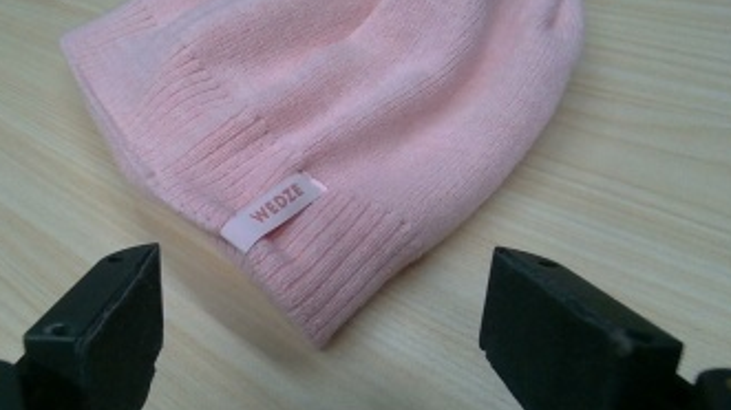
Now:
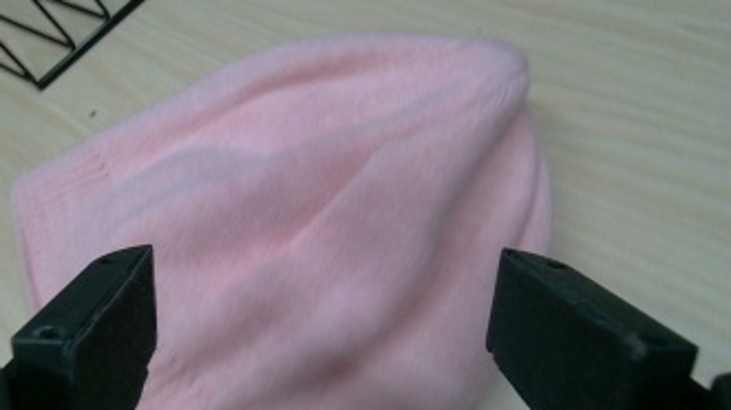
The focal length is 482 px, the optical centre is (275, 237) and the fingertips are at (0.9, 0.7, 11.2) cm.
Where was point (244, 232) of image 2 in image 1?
[303, 30]
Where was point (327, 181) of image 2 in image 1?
out of view
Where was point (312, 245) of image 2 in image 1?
[371, 34]
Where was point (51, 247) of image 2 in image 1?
[110, 73]
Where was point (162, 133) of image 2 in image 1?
out of view
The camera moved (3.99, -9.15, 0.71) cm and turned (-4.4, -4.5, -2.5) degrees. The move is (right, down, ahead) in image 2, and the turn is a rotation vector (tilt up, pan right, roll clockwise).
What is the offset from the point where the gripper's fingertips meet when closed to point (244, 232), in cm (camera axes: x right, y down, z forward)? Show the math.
In image 1: (303, 30)
Lens distortion: small
Without the rotation = (303, 30) rotated by (4.4, 4.5, 2.5) degrees = (353, -15)
Shift in y = -15 - 232 = -247 px
Pixels from centre = -15 - 237 = -252 px
Depth = (focal length * move down - pixels from centre * move ahead) / shift = (482 * (-9.15) - (-252) * 0.71) / (-247) = (-4410.3 - (-178.92)) / (-247) = -4231.38 / (-247) = 17.1 cm
Right of the camera = (x - centre x) * depth / focal length = (244 - 275) * 17.1 / 482 = -1.1 cm
Down from the camera = (y - centre y) * depth / focal length = (232 - 237) * 17.1 / 482 = -0.2 cm
Offset = (right, down, depth) - fingertips = (-1.1, -0.2, 17.1) - (0.9, 0.7, 11.2) = (-2.0, -0.9, 5.9) cm
Would closing now pinch that exact spot? no
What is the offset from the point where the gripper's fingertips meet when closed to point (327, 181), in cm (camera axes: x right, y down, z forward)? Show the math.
In image 1: out of view, so can't triangulate
Depth by eye ~ 17.3 cm
Right of the camera = (x - centre x) * depth / focal length = (327 - 275) * 17.3 / 482 = 1.9 cm
Down from the camera = (y - centre y) * depth / focal length = (181 - 237) * 17.3 / 482 = -2.0 cm
Offset = (right, down, depth) - fingertips = (1.9, -2.0, 17.3) - (0.9, 0.7, 11.2) = (1.0, -2.7, 6.1) cm
Would closing now pinch that exact spot? no
